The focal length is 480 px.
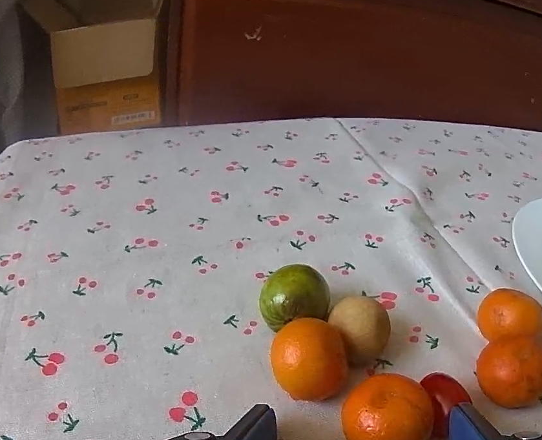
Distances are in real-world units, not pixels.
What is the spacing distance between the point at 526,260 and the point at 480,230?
0.05 m

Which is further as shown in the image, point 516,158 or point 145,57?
point 145,57

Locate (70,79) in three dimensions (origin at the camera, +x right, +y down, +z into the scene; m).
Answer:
(-0.229, -0.163, 0.498)

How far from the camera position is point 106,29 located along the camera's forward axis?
0.48 m

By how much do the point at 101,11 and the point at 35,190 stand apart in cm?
54.5

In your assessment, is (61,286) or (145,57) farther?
(145,57)

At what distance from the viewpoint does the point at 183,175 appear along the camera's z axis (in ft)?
1.04

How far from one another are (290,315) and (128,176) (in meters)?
0.18

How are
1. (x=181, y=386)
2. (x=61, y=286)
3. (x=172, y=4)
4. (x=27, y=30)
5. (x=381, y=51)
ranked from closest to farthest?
1. (x=181, y=386)
2. (x=61, y=286)
3. (x=172, y=4)
4. (x=381, y=51)
5. (x=27, y=30)

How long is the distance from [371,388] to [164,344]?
89 millimetres

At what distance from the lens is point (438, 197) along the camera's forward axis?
314mm

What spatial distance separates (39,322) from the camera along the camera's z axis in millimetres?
196

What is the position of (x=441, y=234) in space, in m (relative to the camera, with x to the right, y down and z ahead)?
(0.101, 0.008, 0.276)

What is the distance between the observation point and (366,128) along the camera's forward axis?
403 mm

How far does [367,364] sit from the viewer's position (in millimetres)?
181

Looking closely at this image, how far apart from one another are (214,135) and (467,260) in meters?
0.21

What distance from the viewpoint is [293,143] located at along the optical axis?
0.37m

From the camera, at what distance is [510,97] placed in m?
0.47

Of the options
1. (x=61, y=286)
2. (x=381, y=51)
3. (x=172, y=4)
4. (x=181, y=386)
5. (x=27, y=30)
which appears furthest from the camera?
(x=27, y=30)

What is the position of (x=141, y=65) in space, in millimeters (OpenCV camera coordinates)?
(-148, -173, 508)

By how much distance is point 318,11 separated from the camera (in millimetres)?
396

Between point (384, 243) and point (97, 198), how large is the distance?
176 millimetres

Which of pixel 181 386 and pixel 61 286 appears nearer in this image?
pixel 181 386
